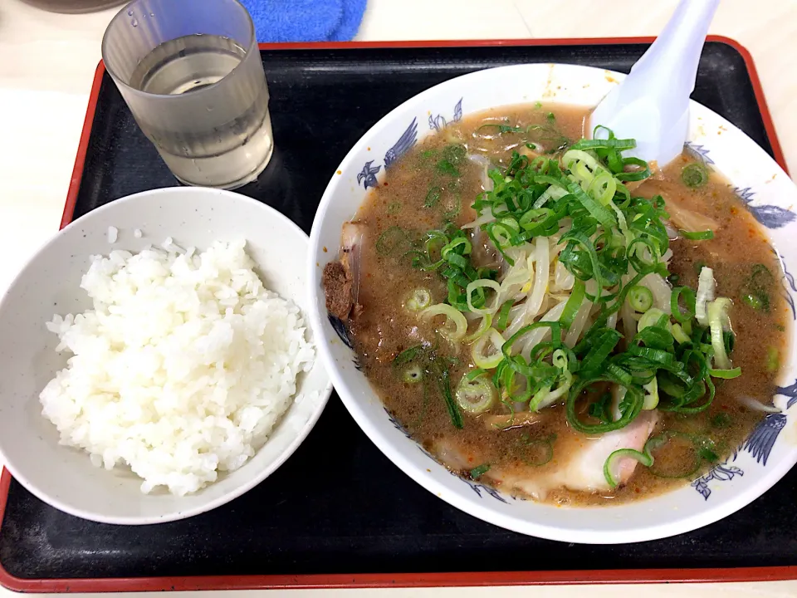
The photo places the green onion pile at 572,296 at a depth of 29 centimetres.
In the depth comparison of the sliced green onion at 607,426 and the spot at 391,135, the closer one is the sliced green onion at 607,426.
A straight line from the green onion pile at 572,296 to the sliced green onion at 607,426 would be 5 centimetres long.
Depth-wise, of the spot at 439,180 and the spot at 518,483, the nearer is the spot at 518,483.
